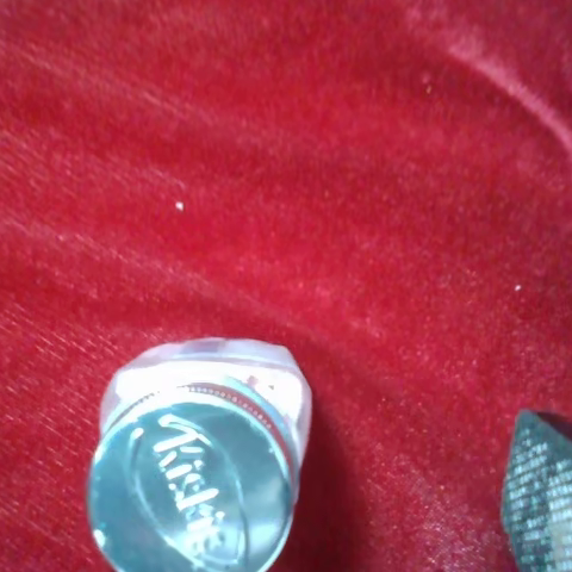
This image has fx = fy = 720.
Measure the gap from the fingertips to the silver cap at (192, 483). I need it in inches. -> 0.6 in
